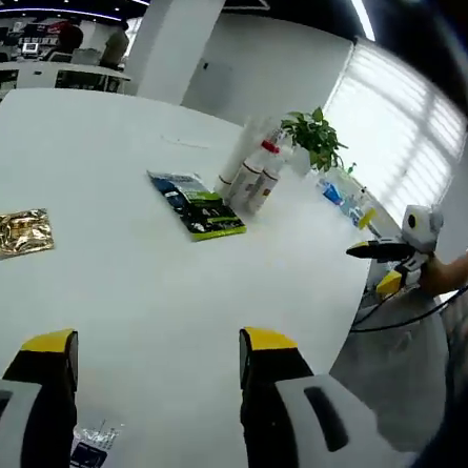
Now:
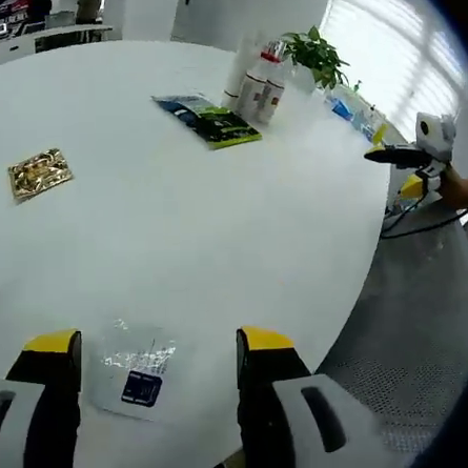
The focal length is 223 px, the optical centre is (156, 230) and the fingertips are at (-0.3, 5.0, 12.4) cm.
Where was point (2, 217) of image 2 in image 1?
out of view
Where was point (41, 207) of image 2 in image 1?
[19, 268]
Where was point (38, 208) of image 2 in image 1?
[16, 268]
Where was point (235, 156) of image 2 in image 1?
[216, 248]
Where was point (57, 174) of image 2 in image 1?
[39, 239]
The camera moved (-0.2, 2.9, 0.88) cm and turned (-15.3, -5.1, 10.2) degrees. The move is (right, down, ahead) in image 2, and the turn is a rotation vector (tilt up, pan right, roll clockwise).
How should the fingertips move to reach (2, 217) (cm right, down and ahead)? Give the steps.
Same point in image 1: out of view, so can't triangulate
Depth by eye ≈ 17.0 cm
Right of the camera ≈ -14.2 cm
Down from the camera ≈ -1.3 cm
Offset = (right, down, depth) - fingertips = (-14.2, -1.3, 17.0) - (-0.3, 5.0, 12.4) = (-13.9, -6.3, 4.6) cm
Is that point where the fingertips would close? no
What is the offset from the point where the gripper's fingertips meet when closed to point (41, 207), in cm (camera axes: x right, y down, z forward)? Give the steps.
Same point in image 1: (19, 268)
Lens distortion: too large to triangulate
Depth by eye ≈ 18.1 cm
Right of the camera ≈ -10.3 cm
Down from the camera ≈ -2.1 cm
Offset = (right, down, depth) - fingertips = (-10.3, -2.1, 18.1) - (-0.3, 5.0, 12.4) = (-10.0, -7.1, 5.7) cm
Is that point where the fingertips would close? no
